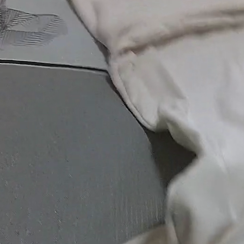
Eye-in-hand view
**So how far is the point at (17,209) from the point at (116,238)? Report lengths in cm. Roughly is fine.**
8 cm

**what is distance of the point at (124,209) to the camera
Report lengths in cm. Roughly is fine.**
28 cm

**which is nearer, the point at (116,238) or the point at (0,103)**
the point at (116,238)

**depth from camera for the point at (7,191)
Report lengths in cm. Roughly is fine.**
27 cm

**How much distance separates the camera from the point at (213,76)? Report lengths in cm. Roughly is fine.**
35 cm

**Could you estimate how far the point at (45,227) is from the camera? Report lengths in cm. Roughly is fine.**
26 cm

